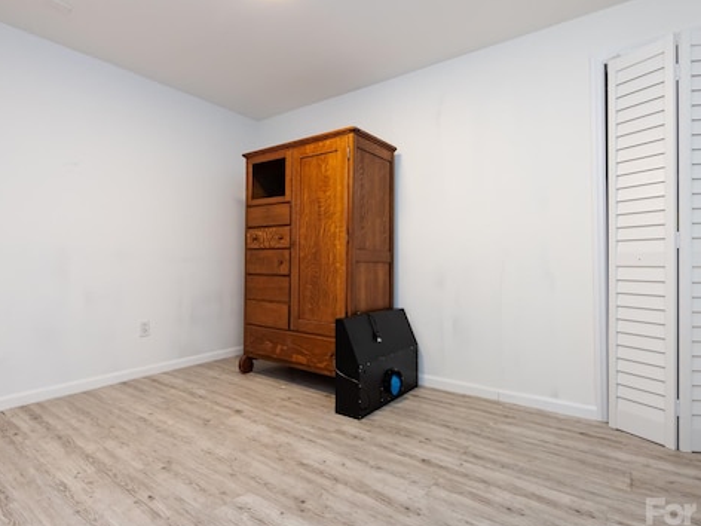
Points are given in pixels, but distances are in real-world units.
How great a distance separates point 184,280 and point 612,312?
120 inches

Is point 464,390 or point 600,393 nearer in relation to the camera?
point 600,393

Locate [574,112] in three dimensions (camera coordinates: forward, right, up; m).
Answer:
(2.36, 1.31, 0.89)

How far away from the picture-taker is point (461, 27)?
2.42m

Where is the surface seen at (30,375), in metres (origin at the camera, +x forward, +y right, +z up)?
(2.27, -2.04, -0.72)

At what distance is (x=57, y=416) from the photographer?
2.07 metres

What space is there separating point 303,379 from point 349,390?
0.83 meters

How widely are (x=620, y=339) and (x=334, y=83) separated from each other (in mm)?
2649

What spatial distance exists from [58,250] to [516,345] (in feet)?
10.1

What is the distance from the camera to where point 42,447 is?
1.71 m

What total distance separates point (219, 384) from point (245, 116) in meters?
2.60

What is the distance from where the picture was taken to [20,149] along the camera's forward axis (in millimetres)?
2256

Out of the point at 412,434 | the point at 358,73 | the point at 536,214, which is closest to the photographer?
the point at 412,434

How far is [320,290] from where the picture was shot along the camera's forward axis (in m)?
2.61

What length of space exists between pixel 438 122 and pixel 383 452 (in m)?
2.23

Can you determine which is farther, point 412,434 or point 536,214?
point 536,214

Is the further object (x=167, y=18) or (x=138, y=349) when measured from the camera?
(x=138, y=349)

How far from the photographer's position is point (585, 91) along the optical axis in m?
2.33

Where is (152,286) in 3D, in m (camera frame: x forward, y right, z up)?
(2.95, -1.61, -0.19)

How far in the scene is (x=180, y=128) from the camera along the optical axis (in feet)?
10.5

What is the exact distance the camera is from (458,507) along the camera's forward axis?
1.41m

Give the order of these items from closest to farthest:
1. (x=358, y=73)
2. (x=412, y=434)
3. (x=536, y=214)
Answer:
(x=412, y=434)
(x=536, y=214)
(x=358, y=73)

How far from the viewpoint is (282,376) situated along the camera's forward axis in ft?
9.90
